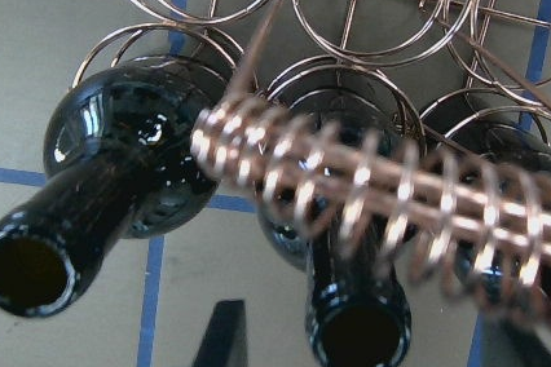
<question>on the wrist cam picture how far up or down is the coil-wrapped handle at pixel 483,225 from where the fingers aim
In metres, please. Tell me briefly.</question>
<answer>Nudge it 0.049 metres up.</answer>
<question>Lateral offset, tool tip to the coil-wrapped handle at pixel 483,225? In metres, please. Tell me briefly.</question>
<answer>About 0.012 metres right.</answer>
